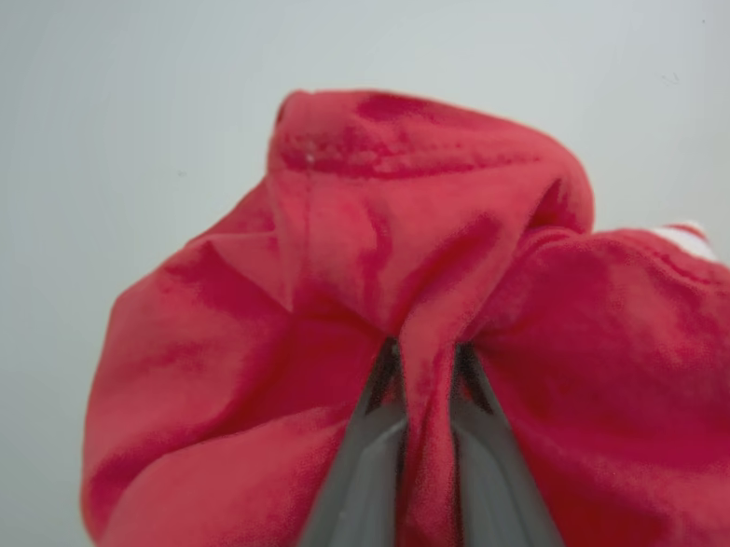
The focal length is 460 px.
Depth reading at the spot at pixel column 81, row 362 in millimetres?
Answer:
About 524 millimetres.
Give the depth of the spot at pixel column 536, row 38 relative to the camera. [millimetres]
Answer:
About 633 millimetres.
From this vantage point, how far off is the spot at pixel column 233, row 167 in millimetres?
Answer:
About 530 millimetres.
